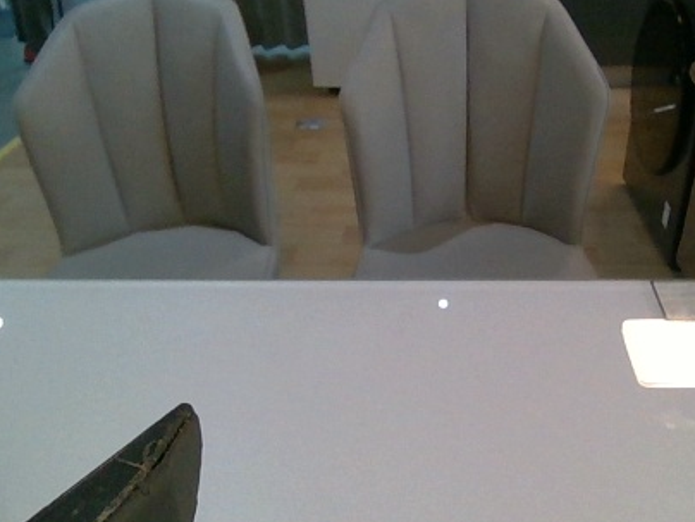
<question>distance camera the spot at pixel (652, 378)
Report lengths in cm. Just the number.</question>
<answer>60.5</answer>
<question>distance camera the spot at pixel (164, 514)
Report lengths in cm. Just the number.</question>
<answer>8.9</answer>
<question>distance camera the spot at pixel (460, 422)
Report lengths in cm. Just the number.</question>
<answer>58.3</answer>
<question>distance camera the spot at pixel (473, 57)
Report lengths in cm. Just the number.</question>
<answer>116.9</answer>
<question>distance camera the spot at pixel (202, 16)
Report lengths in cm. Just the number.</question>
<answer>121.5</answer>
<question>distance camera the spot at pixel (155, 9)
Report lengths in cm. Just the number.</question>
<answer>123.7</answer>
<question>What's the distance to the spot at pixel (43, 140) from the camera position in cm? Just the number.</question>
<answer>129.2</answer>
